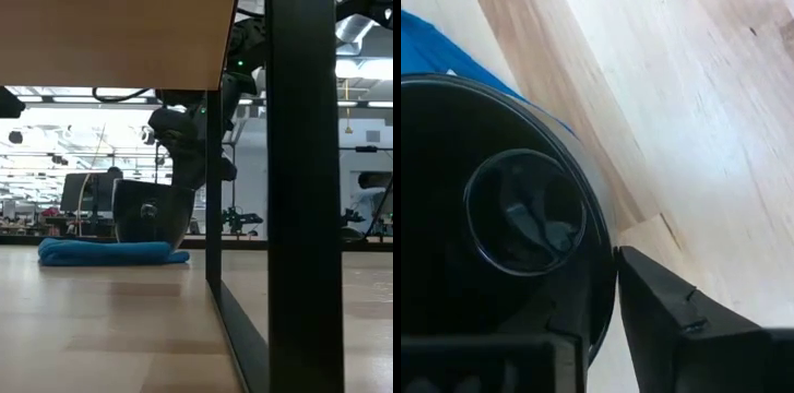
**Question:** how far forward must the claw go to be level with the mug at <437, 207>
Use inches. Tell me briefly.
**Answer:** Close to 2.2 in.

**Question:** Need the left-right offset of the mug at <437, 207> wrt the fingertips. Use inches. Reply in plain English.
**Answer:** 2.8 in to the left to line up with the mug at <437, 207>.

